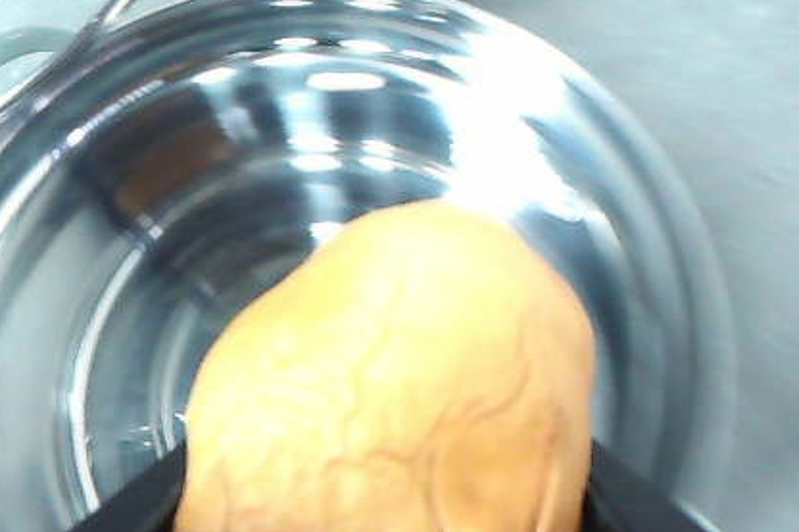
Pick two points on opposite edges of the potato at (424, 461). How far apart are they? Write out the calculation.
Real size ~ 4.4 cm
Opposite edges: (189, 451), (586, 469)
Apparent size = sqrt((586 - 189)**2 + (469 - 451)**2) = 397 px
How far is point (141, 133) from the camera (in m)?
0.313
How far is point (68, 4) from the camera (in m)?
0.452
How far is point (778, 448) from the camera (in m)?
0.363
